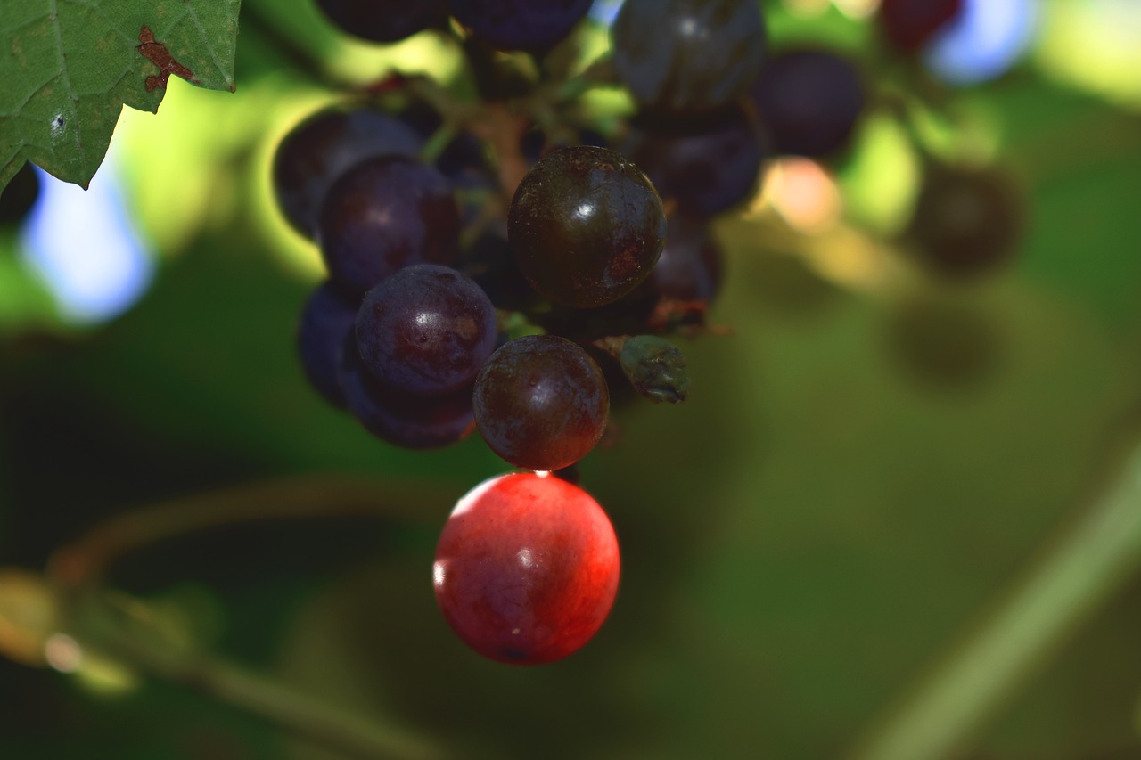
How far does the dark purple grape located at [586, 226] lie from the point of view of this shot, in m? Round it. 0.13 m
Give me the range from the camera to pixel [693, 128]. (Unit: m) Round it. 0.17 m
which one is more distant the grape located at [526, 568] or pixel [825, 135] pixel [825, 135]
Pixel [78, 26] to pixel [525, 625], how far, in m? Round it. 0.07 m
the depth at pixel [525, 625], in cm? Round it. 14 cm
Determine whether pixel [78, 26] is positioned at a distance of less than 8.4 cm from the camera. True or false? false
